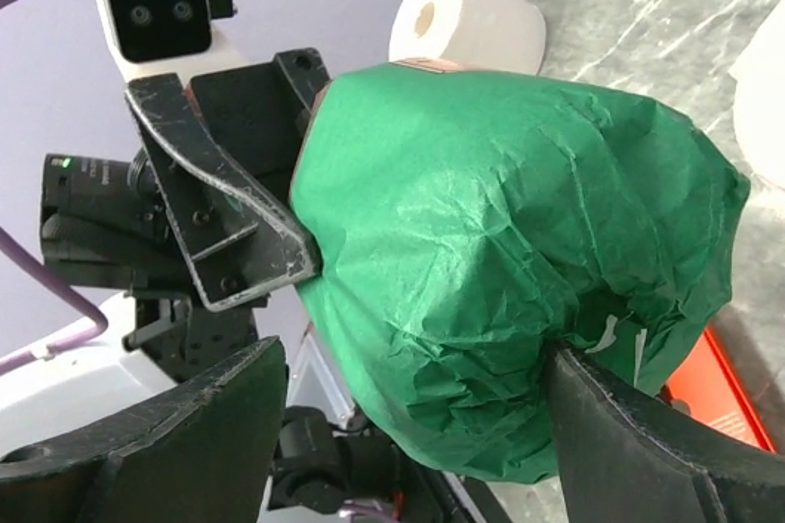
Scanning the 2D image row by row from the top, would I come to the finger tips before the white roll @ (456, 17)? No
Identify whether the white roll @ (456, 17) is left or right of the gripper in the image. Right
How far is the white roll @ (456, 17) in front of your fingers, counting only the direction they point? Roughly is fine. 39 cm
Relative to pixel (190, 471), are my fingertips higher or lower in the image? Higher
